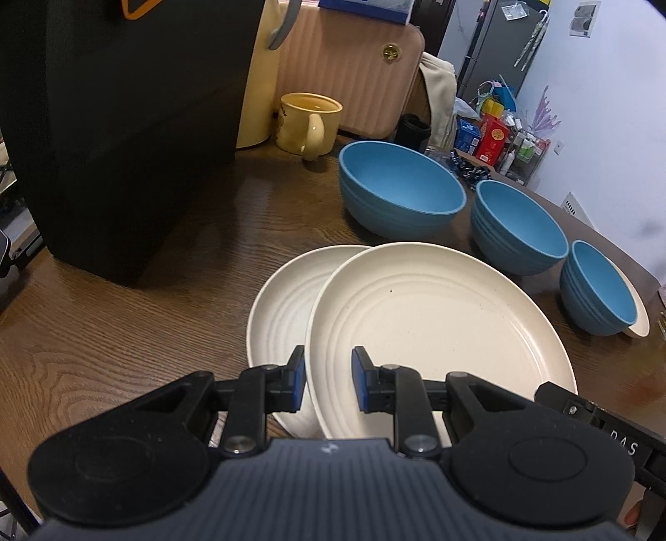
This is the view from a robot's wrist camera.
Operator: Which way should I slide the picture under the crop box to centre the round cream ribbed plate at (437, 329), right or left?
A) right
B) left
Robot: B
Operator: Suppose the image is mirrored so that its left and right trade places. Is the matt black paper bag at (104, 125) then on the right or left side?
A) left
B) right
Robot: B
